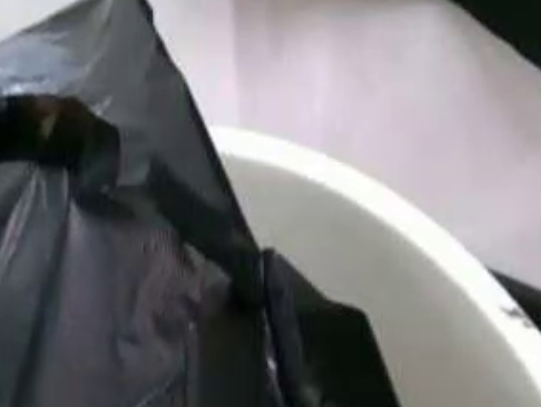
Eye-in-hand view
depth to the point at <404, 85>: 0.455 m
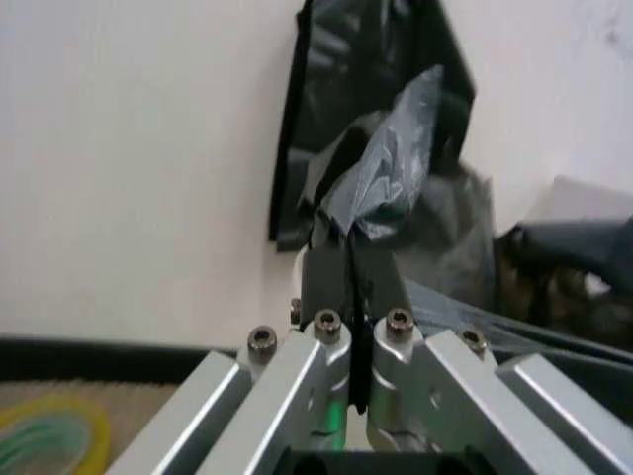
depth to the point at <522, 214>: 0.694 m
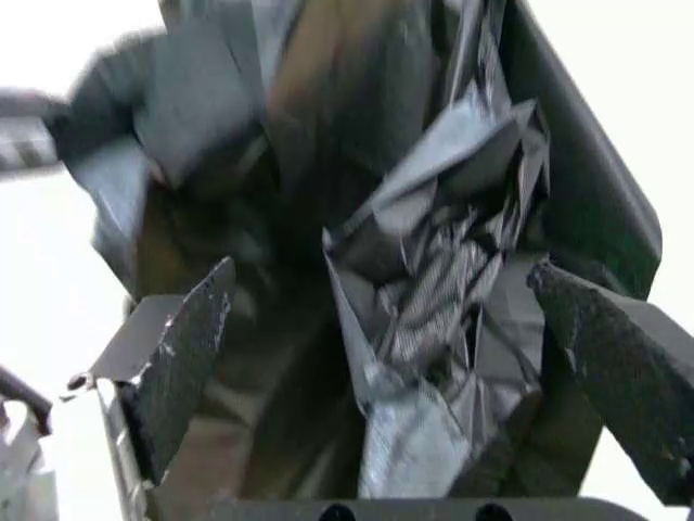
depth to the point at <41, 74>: 0.440 m
